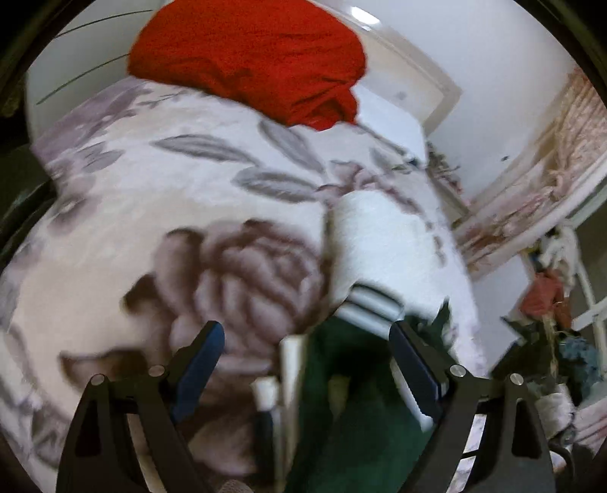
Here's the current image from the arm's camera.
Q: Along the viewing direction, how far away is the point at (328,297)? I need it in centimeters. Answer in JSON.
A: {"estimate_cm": 40.1}
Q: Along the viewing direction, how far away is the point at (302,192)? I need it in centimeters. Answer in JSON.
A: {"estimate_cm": 49.9}
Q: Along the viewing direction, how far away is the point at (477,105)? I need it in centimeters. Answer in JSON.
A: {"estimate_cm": 99.8}
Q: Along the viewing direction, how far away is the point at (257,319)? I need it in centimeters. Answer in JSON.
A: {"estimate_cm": 31.8}
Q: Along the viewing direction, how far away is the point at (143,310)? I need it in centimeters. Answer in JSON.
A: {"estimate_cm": 24.0}
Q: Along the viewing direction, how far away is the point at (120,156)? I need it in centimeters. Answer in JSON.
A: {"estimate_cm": 31.3}
